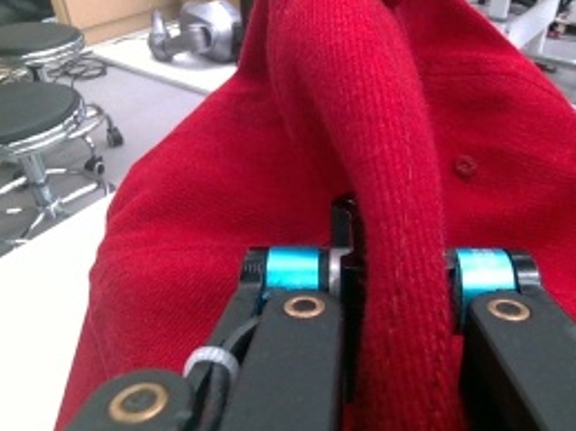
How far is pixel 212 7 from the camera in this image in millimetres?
2351

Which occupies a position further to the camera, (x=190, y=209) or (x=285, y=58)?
(x=190, y=209)

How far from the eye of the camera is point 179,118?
2019mm

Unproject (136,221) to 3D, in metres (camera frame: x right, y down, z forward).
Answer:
(-0.042, 0.002, 0.140)

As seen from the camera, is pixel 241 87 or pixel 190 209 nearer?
pixel 190 209

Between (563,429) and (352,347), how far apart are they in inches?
1.46

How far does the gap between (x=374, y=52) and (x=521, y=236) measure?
0.070m

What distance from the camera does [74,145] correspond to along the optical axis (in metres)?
1.724

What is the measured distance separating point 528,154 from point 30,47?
1643mm

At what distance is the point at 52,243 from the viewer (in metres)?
0.457

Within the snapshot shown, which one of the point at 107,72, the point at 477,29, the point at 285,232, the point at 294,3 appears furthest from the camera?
the point at 107,72

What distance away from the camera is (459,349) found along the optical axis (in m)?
0.075

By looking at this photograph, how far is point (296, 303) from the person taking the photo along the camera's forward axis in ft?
0.245

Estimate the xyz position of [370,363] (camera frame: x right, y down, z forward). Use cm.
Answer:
(1.3, 2.3, 7.4)

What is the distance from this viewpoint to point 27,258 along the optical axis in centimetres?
44.2

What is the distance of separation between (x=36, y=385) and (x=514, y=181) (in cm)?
32.1

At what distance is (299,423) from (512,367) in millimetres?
28

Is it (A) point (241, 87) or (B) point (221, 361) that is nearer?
(B) point (221, 361)

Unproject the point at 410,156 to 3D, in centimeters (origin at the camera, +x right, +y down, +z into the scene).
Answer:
(2.1, -1.0, 8.3)

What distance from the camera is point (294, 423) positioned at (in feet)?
0.168

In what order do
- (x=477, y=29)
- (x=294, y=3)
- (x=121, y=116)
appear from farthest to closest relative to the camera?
(x=121, y=116) > (x=477, y=29) > (x=294, y=3)

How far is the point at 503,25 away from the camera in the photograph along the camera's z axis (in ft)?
5.866

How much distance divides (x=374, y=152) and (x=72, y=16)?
2941mm
